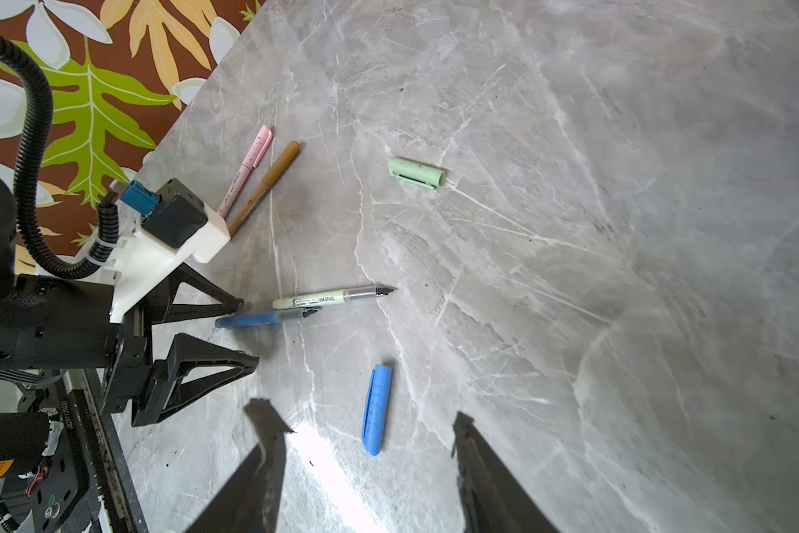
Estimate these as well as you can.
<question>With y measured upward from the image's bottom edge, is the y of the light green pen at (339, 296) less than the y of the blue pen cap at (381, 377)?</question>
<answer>no</answer>
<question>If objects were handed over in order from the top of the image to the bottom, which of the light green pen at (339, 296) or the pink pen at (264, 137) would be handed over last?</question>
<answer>the light green pen</answer>
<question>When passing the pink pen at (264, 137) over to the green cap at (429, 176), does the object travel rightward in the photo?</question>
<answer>yes</answer>
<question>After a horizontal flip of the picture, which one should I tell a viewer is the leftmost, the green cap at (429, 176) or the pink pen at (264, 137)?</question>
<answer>the green cap</answer>
